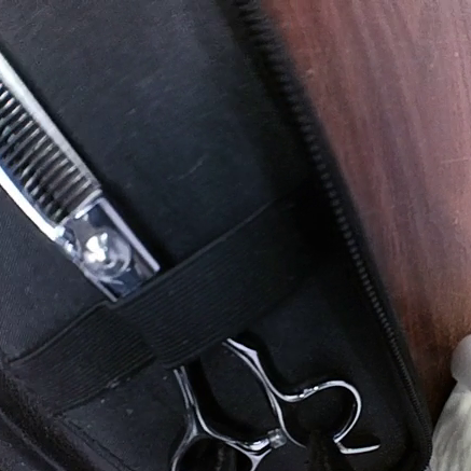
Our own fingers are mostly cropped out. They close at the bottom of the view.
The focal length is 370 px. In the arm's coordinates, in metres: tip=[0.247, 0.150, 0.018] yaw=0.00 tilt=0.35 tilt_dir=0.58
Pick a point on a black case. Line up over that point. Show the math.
Black case: at (176, 96)
Where the gripper would land: (268, 445)
Error right in the image ≈ -0.018 m
Error up in the image ≈ 0.092 m
Image right, in the arm's axes = (cos(yaw), sin(yaw)) = (cos(0.00), sin(0.00)) = (1.000, 0.000)
Image up, in the arm's axes = (-sin(yaw), cos(yaw)) = (0.000, 1.000)
Move = error right × image right + error up × image up = -0.018 × (1.000, 0.000) + 0.092 × (0.000, 1.000) = (-0.018, 0.092) m
Goal = tip + move = (0.247, 0.150) + (-0.018, 0.092) = (0.229, 0.242) m
Length of the move = √((-0.018)² + 0.092²) = 0.094 m
Lined up before moving (within 0.02 m)? 0.094 ≥ 0.02, so no
